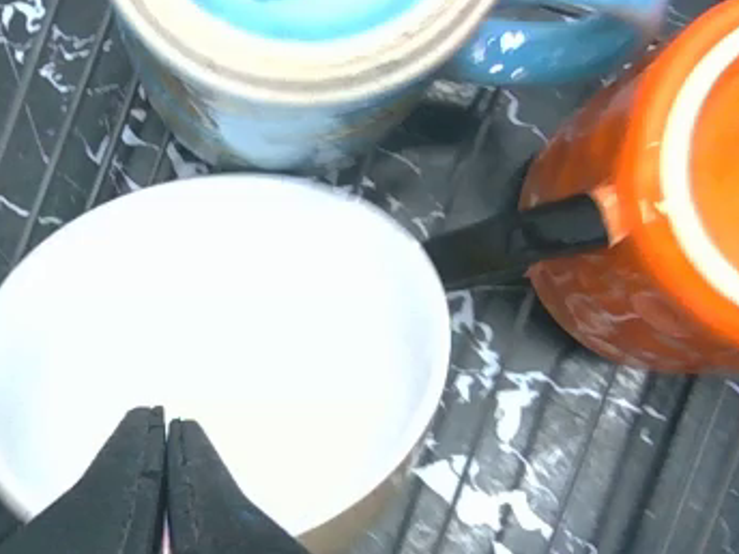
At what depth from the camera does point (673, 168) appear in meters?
0.208

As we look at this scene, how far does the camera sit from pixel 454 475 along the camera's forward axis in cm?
31.0

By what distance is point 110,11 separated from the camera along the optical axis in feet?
0.999

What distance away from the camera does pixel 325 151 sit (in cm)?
23.0

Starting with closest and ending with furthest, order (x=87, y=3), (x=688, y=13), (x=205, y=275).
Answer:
1. (x=205, y=275)
2. (x=87, y=3)
3. (x=688, y=13)

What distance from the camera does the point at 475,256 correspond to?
25.6 cm

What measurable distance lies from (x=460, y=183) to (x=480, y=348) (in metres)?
0.054

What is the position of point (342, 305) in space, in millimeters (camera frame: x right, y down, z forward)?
(-7, 7, 217)

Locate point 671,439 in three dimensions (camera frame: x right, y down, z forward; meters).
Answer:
(0.094, 0.052, 0.320)

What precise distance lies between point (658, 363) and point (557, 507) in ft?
0.228

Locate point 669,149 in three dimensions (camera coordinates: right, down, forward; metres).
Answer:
(0.060, -0.026, 0.208)

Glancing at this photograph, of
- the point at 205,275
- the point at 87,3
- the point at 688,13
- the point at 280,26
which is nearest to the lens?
the point at 280,26

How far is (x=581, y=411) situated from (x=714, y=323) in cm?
11.2

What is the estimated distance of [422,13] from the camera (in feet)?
0.575

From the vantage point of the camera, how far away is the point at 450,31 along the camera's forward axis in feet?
0.583

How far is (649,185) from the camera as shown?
0.208 meters

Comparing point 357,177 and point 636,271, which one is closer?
point 636,271

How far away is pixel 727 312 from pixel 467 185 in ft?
0.404

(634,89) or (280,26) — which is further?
(634,89)

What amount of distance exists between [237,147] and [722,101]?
105 mm

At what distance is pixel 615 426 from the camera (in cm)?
31.8

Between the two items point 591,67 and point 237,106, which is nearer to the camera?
point 237,106

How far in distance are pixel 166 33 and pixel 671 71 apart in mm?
106
